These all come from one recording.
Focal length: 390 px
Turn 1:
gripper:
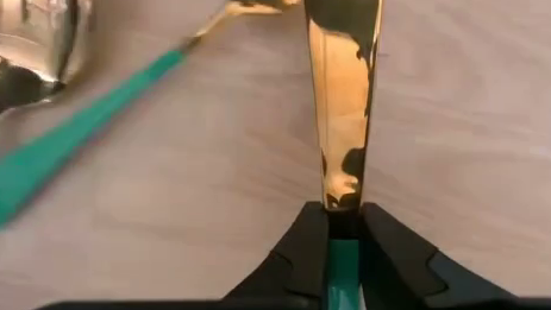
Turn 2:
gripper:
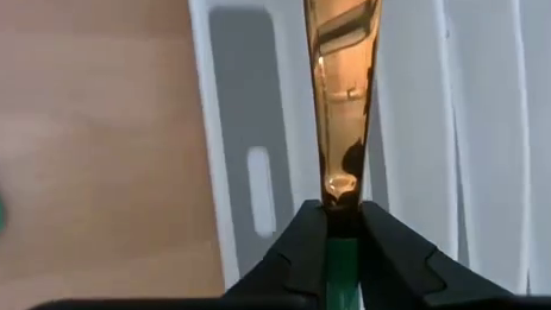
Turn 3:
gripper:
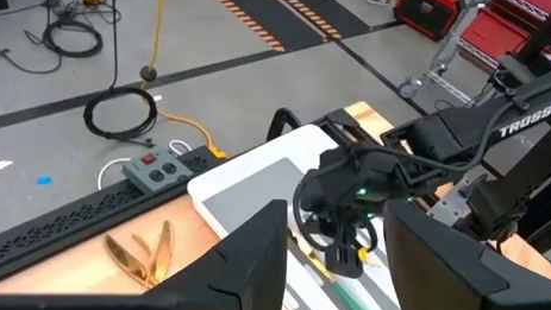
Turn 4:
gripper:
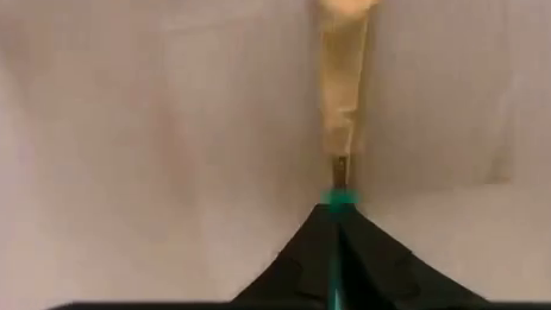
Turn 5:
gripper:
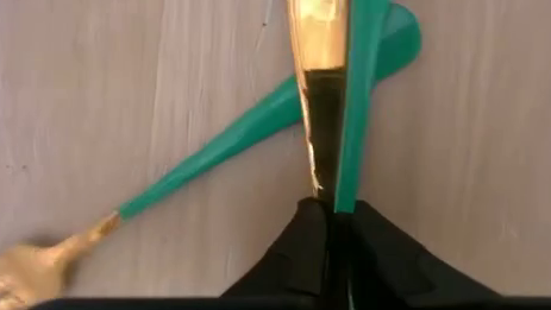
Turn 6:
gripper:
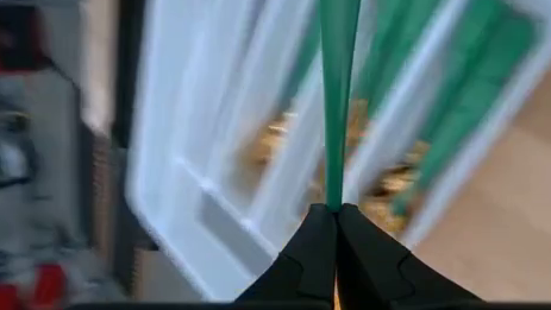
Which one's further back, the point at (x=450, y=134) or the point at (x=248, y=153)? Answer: point at (x=248, y=153)
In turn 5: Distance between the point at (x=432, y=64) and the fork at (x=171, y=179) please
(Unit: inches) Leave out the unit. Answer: 3.0
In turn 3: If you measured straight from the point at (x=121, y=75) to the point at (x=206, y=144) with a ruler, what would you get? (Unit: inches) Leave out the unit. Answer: 25.1
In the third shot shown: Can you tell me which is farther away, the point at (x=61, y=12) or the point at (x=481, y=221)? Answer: point at (x=61, y=12)
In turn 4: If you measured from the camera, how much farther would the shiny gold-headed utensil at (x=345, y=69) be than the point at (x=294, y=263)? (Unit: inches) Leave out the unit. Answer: 1.2
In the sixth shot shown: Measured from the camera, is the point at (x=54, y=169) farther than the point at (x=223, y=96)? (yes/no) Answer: Yes.
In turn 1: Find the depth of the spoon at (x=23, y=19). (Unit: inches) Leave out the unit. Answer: 4.9
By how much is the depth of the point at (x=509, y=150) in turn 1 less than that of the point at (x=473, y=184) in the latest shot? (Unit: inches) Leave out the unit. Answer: 4.3
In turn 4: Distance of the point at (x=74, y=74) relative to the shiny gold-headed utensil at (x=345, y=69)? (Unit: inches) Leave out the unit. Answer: 2.9
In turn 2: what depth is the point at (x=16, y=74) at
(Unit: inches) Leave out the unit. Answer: 6.1
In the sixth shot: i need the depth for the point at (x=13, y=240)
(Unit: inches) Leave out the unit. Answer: 159.6
